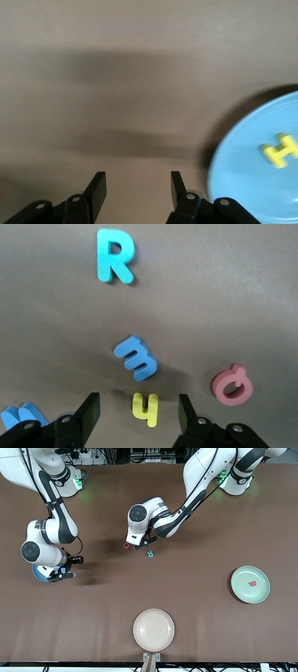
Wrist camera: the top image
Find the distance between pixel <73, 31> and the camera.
Estimated at 0.181 metres.

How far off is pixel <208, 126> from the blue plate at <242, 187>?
Around 0.091 metres.

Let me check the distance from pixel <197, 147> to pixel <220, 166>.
About 0.031 metres apart.

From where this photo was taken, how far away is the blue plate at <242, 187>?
Depth: 0.217 metres.

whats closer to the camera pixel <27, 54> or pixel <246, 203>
Pixel <27, 54> is nearer.

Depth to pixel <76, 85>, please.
0.199 metres.

